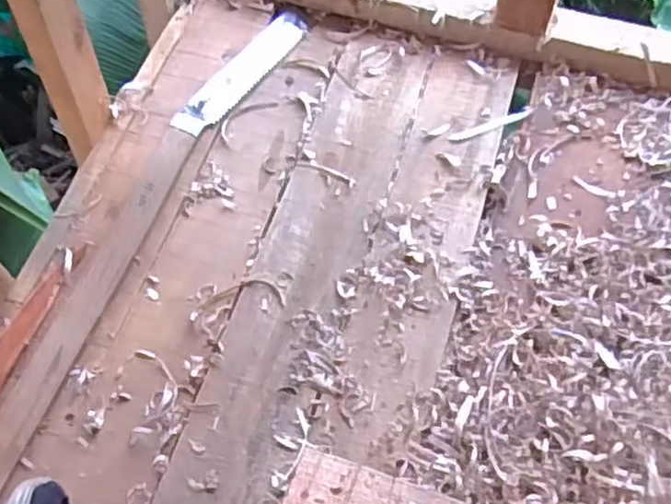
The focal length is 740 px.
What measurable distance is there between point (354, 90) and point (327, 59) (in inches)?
1.93

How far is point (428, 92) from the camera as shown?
739 mm

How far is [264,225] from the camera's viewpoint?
0.663m

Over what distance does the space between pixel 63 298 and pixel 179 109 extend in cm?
22.0

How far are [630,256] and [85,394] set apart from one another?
1.529ft

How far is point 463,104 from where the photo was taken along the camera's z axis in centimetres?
73.4

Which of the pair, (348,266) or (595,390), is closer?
(595,390)

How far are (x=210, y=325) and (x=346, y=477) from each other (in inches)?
10.18

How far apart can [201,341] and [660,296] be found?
379mm

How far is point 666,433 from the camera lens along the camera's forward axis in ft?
1.834

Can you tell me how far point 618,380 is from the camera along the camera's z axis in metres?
0.588

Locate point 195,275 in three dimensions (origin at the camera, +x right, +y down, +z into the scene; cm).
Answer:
(-12.2, 2.0, 63.8)

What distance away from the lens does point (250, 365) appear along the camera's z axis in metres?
0.596

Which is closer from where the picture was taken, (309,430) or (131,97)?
(309,430)

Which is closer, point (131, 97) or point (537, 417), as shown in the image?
point (537, 417)

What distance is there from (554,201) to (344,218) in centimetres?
19.2

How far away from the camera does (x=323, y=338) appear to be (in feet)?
2.003

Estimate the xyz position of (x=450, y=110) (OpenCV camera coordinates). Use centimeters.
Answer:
(11.3, -14.0, 73.0)

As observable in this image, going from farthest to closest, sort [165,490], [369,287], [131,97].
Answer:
[131,97], [369,287], [165,490]

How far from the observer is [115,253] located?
0.637m

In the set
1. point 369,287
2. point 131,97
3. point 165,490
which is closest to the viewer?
point 165,490

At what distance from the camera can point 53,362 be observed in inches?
22.83

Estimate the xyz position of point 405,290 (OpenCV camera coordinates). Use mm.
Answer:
(58, 32, 628)
